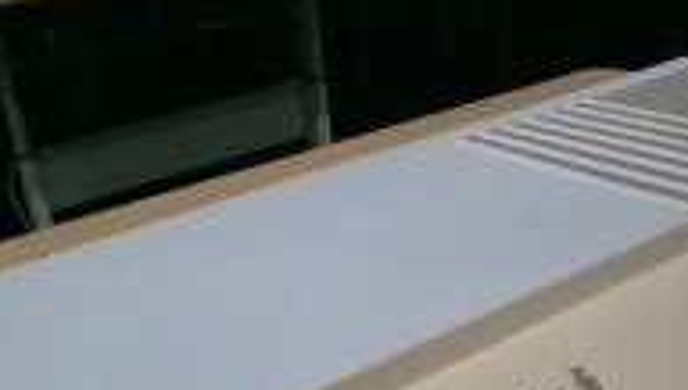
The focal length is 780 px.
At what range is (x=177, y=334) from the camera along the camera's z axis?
1.180 ft

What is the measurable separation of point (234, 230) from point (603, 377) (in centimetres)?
24.7

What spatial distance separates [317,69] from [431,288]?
4.575 feet

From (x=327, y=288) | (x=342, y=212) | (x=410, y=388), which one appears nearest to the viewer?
(x=410, y=388)

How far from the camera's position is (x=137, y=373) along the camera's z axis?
331mm

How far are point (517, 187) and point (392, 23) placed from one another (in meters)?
1.636

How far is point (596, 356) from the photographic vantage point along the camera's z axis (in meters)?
0.310

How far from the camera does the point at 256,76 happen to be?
1982 millimetres

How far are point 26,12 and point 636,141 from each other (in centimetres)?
94.8

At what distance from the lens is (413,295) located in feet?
1.229

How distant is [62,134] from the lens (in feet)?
5.990

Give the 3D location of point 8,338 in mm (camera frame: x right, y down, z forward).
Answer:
(-167, 71, 371)

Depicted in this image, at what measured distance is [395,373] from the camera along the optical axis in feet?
0.981

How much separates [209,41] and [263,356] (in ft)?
5.475

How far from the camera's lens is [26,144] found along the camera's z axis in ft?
5.521

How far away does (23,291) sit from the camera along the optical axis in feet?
1.377

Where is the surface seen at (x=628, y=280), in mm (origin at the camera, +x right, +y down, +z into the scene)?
(131, 40, 364)

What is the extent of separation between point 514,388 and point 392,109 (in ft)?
6.131

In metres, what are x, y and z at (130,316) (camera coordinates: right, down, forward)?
(-0.107, 0.061, 0.382)

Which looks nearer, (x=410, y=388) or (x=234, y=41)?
(x=410, y=388)

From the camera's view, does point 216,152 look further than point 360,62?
No

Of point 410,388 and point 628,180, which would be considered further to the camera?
point 628,180

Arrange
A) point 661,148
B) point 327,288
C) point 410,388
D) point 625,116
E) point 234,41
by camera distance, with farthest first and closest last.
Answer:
point 234,41 > point 625,116 > point 661,148 > point 327,288 > point 410,388
